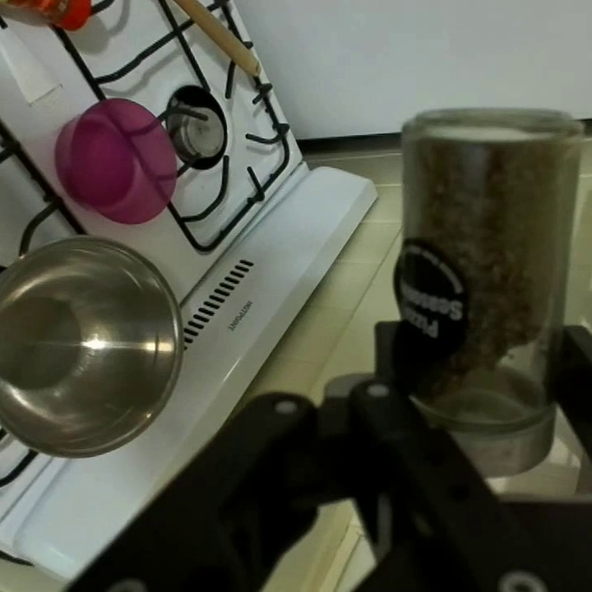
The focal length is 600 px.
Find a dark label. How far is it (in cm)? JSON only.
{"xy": [427, 278], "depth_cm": 13.9}
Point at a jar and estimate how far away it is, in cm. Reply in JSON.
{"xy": [489, 157], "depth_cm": 12.3}
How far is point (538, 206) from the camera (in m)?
0.128
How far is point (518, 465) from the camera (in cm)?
14.8
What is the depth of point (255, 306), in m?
0.722
